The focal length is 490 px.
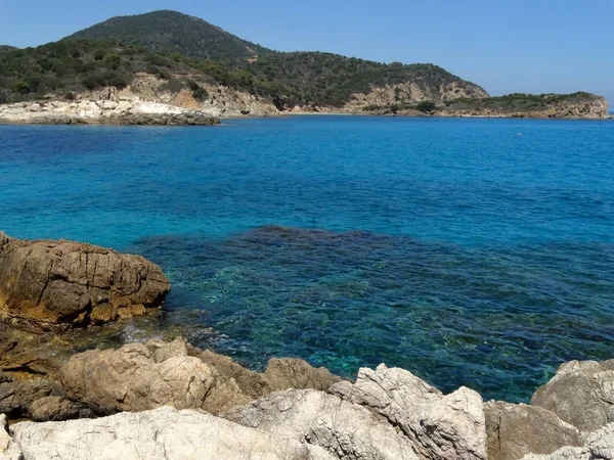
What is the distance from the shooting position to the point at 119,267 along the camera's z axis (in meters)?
15.7

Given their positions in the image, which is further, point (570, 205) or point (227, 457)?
point (570, 205)

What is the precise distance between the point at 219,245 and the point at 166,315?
763 cm

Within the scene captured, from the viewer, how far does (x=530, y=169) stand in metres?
50.7

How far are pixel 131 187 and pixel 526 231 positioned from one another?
89.4 feet

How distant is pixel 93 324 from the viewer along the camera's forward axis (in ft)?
48.6

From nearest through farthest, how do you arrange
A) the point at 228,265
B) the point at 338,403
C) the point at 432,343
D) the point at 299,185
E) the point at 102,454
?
the point at 102,454 < the point at 338,403 < the point at 432,343 < the point at 228,265 < the point at 299,185

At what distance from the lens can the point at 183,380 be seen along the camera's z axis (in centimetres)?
913

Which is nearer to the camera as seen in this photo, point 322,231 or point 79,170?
point 322,231

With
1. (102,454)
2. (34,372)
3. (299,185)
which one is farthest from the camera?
(299,185)

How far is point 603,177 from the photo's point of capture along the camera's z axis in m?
45.5

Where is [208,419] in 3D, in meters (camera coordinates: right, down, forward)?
(-1.33, 2.55, 6.63)

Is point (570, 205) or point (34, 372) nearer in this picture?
point (34, 372)

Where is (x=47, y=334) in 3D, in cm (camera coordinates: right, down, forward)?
(-735, 297, 1399)

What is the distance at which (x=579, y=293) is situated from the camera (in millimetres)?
17531

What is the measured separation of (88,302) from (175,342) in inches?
204

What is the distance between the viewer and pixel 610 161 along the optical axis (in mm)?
58062

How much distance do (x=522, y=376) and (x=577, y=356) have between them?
2.20 metres

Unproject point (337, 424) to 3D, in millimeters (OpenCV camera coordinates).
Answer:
(437, 2823, 7152)

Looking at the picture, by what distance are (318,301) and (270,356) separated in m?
3.77

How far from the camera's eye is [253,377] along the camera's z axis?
10.3m

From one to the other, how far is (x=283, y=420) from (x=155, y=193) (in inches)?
1183

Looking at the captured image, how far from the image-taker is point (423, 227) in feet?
87.1
